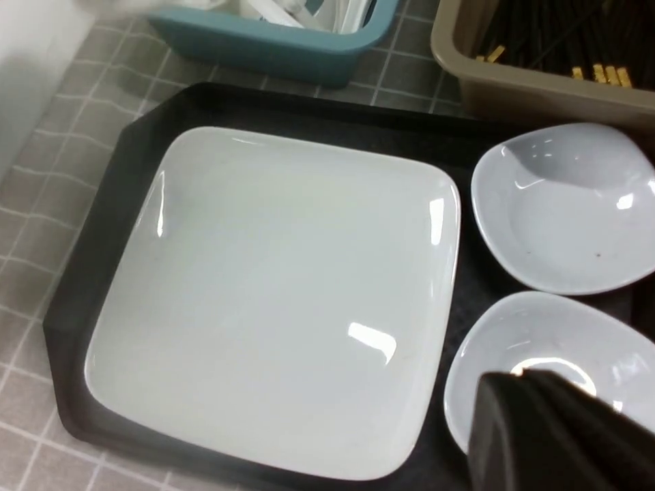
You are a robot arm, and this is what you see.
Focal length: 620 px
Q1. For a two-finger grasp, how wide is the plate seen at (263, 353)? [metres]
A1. 0.242 m.

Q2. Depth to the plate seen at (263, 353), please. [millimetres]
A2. 438 mm.

